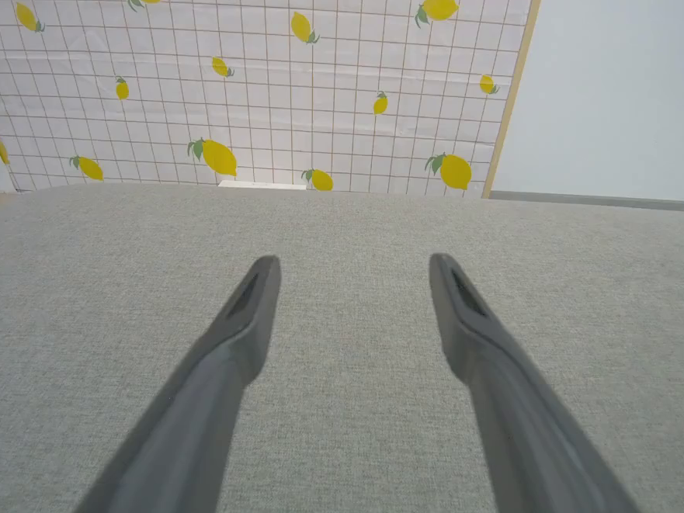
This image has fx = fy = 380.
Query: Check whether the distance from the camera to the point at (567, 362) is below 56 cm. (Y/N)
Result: Y
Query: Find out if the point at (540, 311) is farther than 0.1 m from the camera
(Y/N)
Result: Y
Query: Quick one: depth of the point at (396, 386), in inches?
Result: Approx. 8.6 in
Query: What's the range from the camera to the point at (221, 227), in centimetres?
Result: Approx. 35.2 cm
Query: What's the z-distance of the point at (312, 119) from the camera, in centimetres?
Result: Approx. 87.2 cm
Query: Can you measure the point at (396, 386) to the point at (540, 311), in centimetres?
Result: Approx. 13.0 cm
